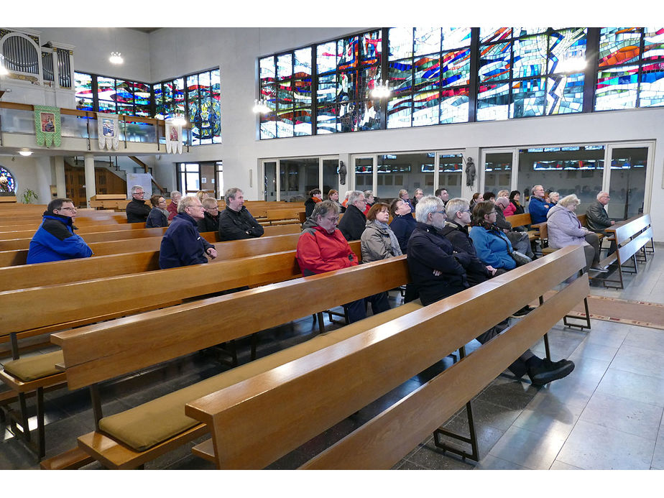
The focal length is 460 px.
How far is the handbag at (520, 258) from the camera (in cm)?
405.1
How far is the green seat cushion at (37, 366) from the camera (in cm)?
213.3
